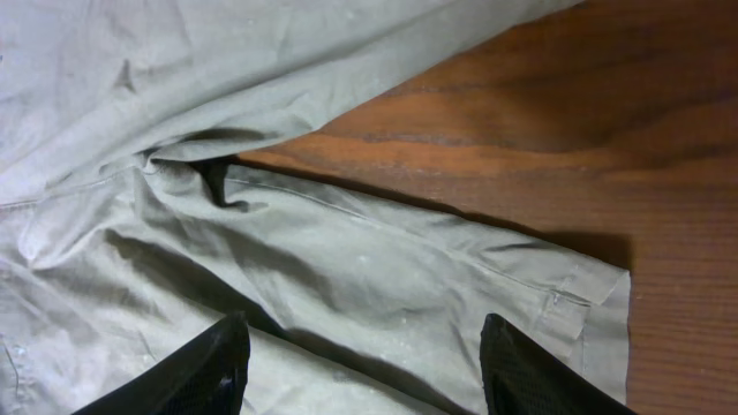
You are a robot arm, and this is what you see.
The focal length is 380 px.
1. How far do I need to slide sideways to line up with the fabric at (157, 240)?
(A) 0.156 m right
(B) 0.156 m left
(B) 0.156 m left
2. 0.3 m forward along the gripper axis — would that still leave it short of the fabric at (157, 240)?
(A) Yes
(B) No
(B) No
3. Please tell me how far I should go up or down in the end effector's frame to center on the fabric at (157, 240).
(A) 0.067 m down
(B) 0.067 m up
(A) 0.067 m down
